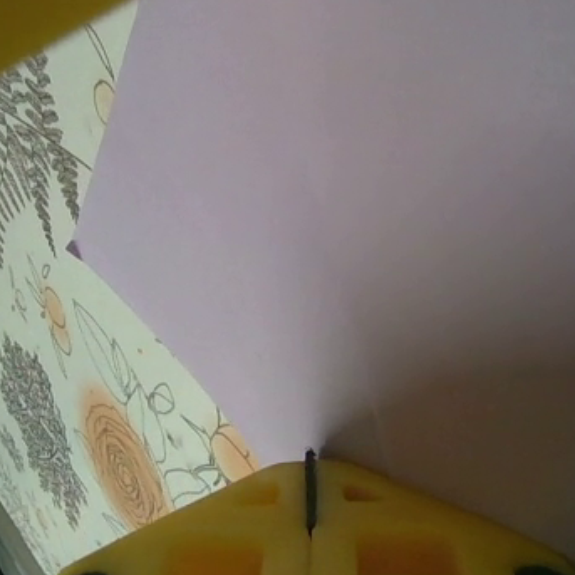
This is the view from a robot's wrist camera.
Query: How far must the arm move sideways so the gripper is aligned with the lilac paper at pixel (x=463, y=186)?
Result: 0.014 m to the right
